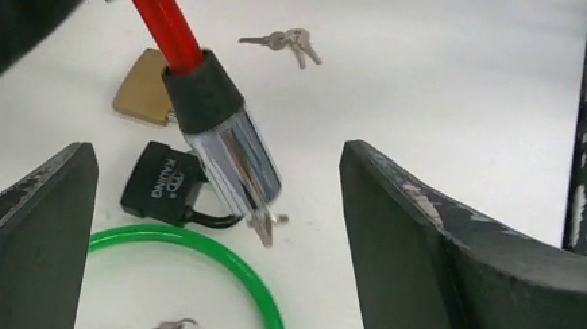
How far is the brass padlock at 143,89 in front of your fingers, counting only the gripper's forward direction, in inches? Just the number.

9.1

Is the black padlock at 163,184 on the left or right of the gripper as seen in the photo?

left

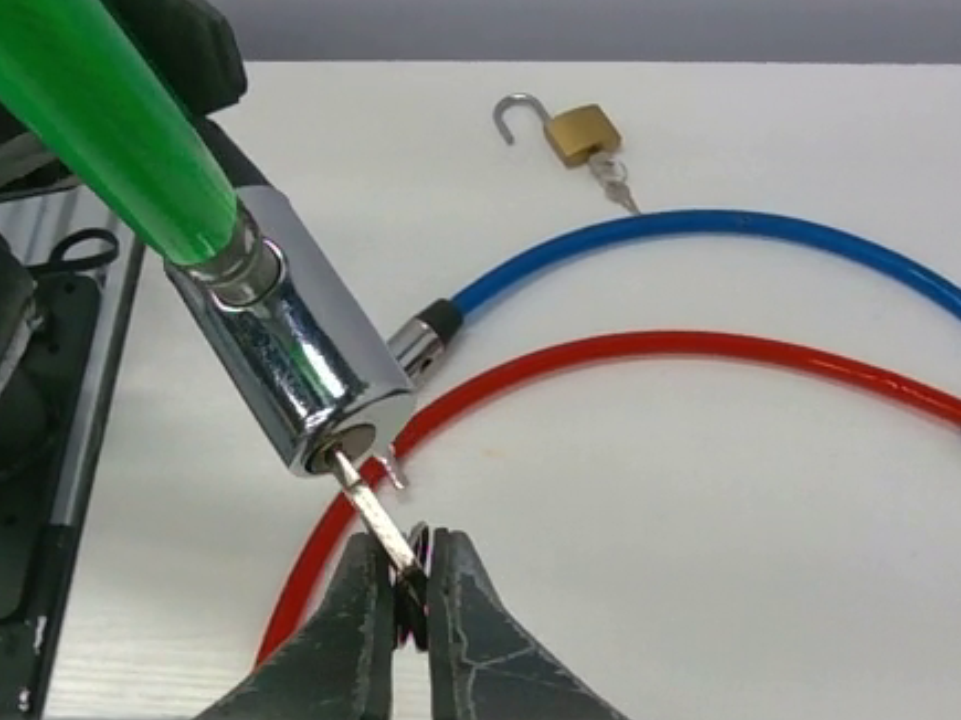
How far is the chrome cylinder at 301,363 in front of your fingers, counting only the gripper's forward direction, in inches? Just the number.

0.3

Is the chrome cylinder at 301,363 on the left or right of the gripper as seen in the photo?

left

